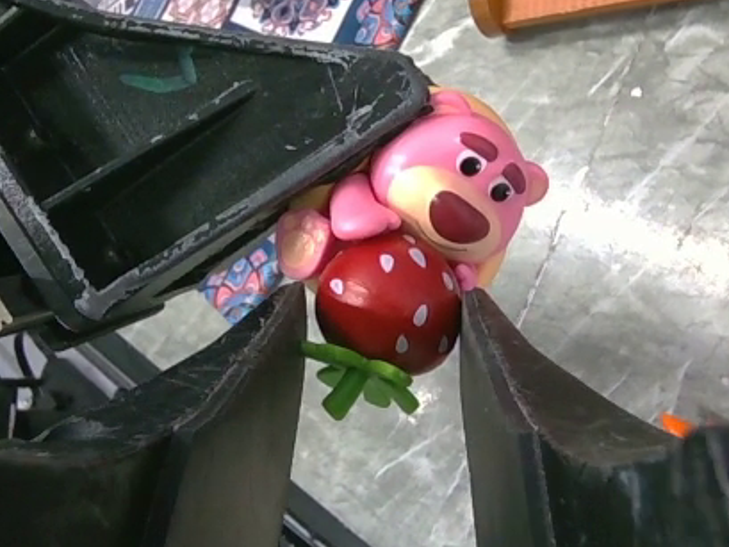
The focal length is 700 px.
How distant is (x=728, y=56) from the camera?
0.965 feet

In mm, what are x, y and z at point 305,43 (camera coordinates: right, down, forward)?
(-12, -49, 146)

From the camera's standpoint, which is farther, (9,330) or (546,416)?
(9,330)

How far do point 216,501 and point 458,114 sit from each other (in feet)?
0.317

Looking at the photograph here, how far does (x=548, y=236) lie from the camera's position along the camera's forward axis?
13.06 inches

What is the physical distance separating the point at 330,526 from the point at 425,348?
0.880 ft

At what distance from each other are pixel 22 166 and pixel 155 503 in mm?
101

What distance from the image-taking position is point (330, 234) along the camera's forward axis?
149mm

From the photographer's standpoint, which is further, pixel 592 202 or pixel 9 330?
pixel 592 202

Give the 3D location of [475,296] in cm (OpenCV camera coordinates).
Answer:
(2.1, 0.4, 13.5)

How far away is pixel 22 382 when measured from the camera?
0.506 meters

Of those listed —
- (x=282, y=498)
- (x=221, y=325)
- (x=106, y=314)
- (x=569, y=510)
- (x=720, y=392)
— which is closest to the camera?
(x=569, y=510)

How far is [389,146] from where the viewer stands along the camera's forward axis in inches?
5.82

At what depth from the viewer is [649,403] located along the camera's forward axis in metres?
0.289

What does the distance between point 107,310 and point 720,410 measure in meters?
0.236

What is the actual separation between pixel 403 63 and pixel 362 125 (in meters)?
0.016

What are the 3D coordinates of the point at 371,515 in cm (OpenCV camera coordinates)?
(0.4, 12.1, 36.3)

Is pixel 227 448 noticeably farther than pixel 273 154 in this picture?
No

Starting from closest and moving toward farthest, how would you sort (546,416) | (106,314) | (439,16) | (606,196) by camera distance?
(546,416), (106,314), (606,196), (439,16)

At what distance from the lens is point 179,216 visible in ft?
0.496

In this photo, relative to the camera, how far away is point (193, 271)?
0.574 feet

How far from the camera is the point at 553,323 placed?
322 millimetres
